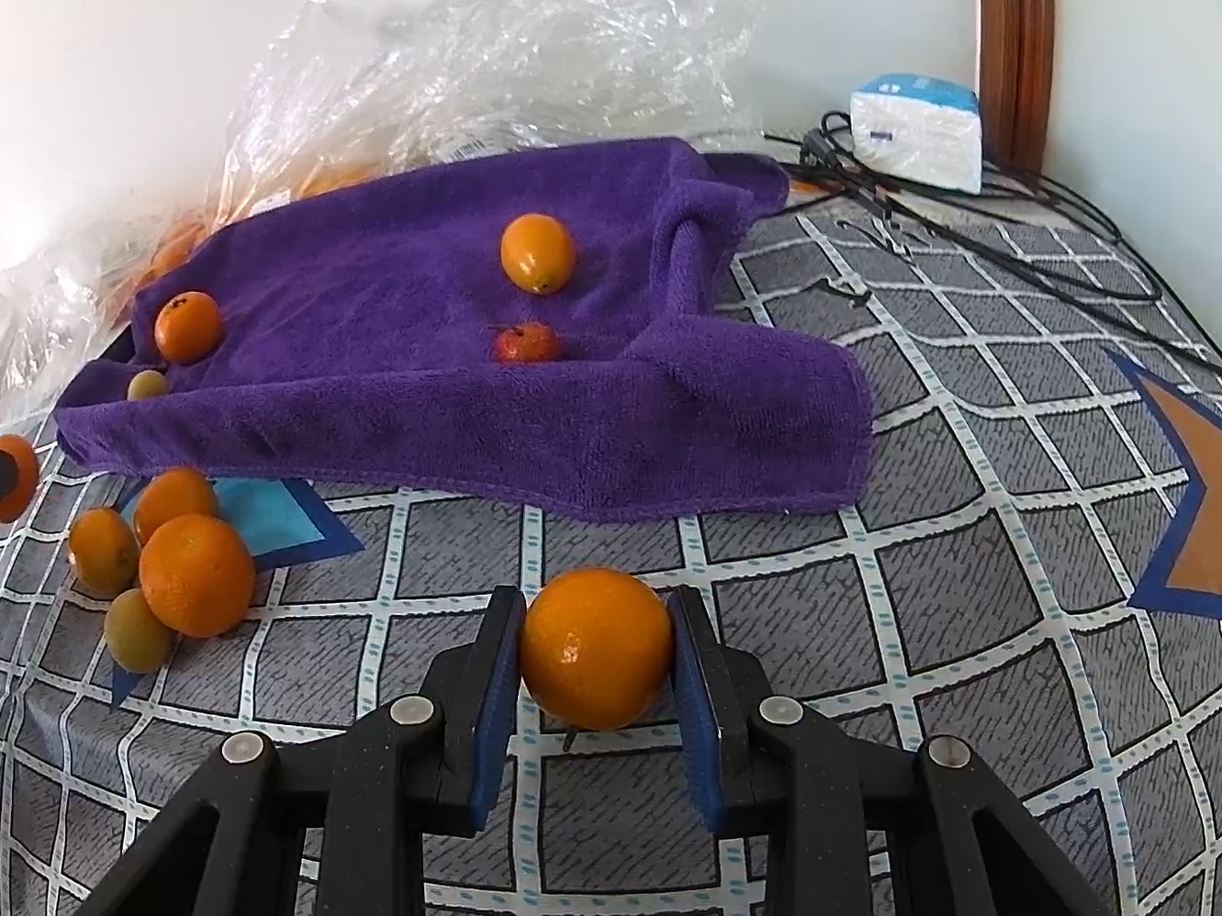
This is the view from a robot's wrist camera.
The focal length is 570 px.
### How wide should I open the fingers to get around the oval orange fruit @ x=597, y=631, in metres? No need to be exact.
0.03 metres.

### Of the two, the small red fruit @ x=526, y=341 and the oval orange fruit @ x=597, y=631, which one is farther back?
The small red fruit.

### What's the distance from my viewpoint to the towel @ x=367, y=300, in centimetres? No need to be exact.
25 centimetres.

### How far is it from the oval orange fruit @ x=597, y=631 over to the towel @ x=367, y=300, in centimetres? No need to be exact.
22 centimetres.

